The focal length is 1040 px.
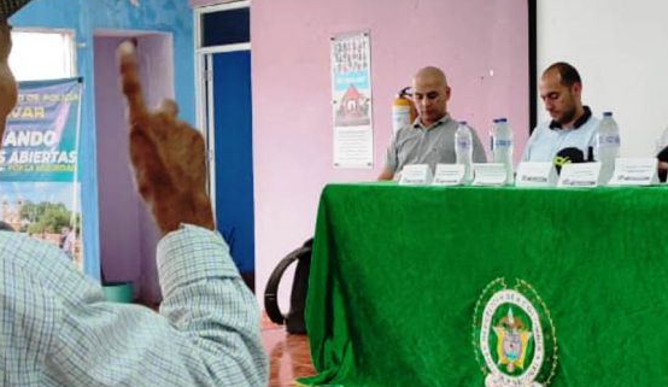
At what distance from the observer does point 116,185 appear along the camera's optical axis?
8.49m

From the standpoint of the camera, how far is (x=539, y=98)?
539cm

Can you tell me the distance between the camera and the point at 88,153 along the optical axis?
7.64 metres

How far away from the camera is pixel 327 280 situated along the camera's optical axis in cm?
361

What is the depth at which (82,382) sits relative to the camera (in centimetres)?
74

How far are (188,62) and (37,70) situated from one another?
3.79 feet

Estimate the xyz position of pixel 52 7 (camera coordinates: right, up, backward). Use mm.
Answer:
(-2015, 1330, -7357)

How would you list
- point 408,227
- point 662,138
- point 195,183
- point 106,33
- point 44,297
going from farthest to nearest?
1. point 106,33
2. point 662,138
3. point 408,227
4. point 195,183
5. point 44,297

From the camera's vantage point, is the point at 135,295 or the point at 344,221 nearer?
the point at 344,221

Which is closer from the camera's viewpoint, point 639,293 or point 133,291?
point 639,293

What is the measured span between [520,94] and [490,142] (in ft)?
0.99

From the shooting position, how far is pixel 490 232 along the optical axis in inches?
120

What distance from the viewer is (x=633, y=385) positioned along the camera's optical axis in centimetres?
269

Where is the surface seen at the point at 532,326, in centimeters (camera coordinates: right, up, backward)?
(56, -37, -295)

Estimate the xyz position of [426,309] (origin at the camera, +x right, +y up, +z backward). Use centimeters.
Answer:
(29, -36, -328)

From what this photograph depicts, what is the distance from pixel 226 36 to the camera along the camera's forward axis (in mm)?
8004

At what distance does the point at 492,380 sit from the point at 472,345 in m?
0.13

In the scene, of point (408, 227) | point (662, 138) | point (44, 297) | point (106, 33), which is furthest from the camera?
point (106, 33)

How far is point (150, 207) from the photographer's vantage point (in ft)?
3.09

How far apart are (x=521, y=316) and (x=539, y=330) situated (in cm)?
7

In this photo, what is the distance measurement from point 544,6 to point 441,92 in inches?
27.7

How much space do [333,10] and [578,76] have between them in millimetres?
2173
